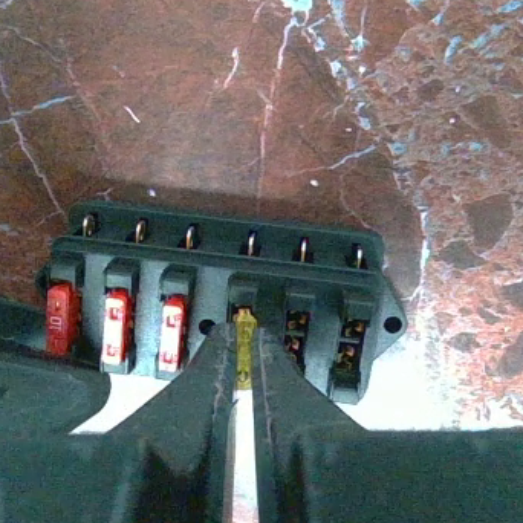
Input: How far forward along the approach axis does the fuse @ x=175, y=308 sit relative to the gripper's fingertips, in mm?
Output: 11 millimeters
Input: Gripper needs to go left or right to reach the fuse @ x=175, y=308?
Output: left
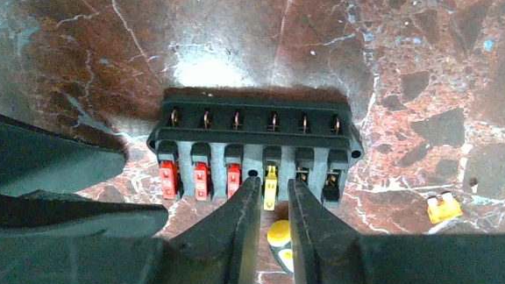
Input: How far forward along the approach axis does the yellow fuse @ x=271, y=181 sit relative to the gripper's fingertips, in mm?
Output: 5 millimeters
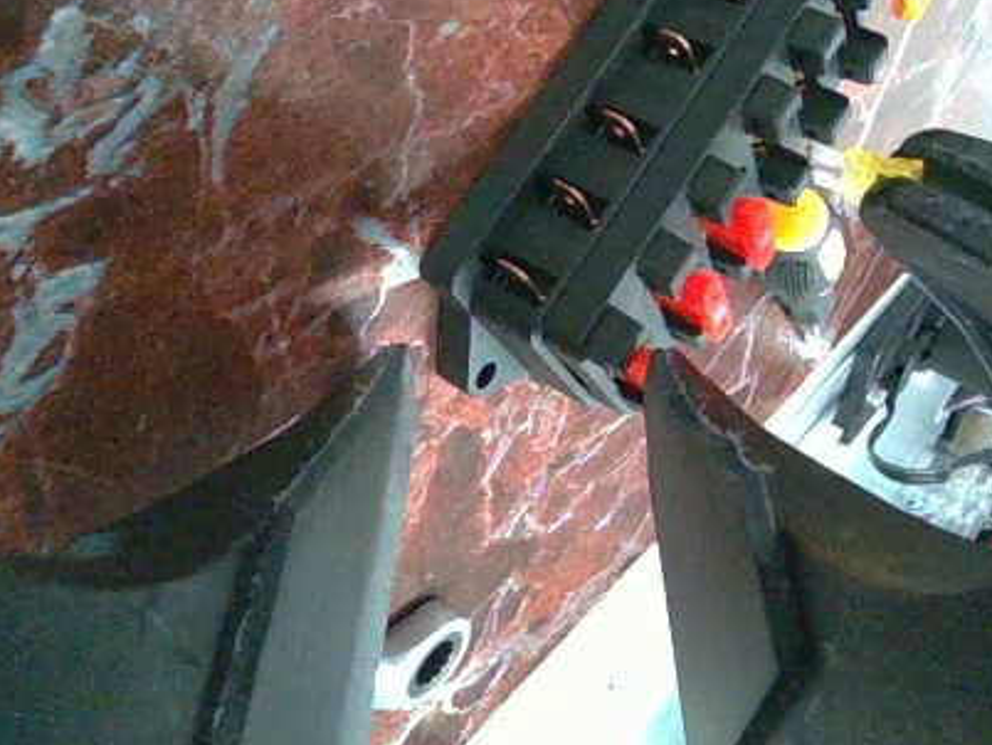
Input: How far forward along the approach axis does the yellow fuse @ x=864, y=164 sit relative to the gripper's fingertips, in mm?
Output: 26 millimeters
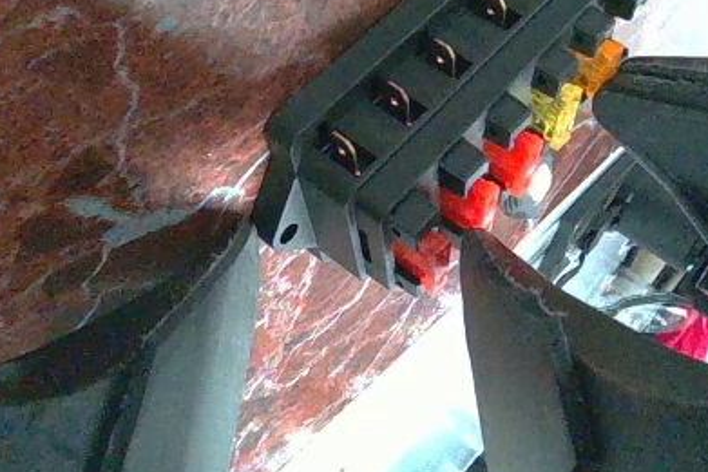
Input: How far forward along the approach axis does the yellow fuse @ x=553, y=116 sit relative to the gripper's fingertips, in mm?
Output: 23 millimeters
